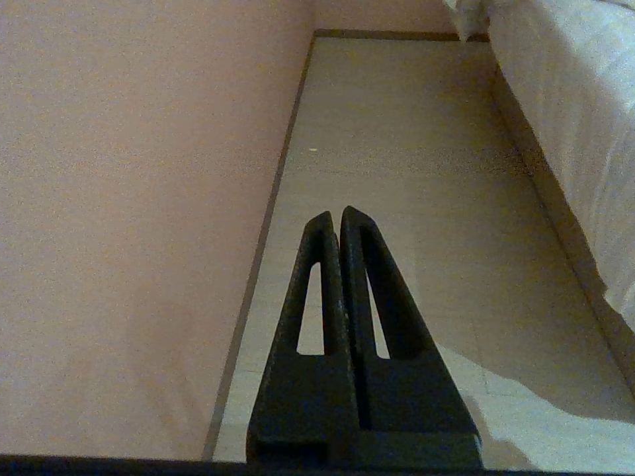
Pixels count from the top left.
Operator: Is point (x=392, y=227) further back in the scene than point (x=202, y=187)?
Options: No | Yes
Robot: Yes
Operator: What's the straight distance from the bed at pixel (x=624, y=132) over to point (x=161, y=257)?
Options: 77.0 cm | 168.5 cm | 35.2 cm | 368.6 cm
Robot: 77.0 cm
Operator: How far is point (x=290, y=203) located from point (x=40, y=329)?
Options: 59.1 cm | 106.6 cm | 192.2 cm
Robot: 106.6 cm
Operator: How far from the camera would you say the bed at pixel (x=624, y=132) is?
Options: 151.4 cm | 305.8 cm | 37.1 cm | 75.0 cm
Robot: 75.0 cm
